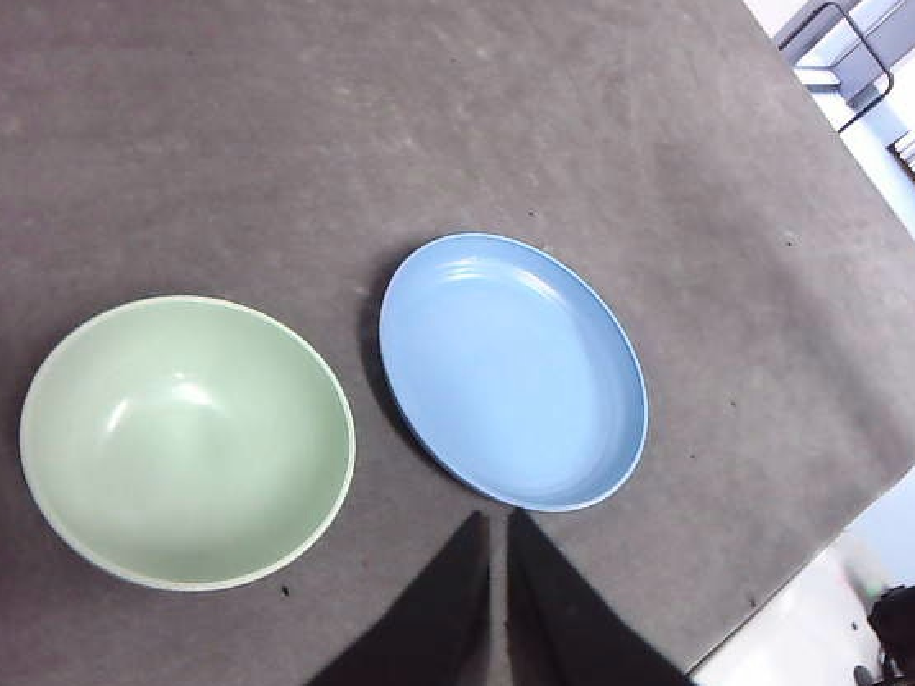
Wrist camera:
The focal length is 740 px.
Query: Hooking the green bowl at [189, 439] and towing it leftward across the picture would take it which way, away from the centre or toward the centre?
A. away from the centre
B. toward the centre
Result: A
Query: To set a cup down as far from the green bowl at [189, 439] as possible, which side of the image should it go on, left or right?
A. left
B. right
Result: B
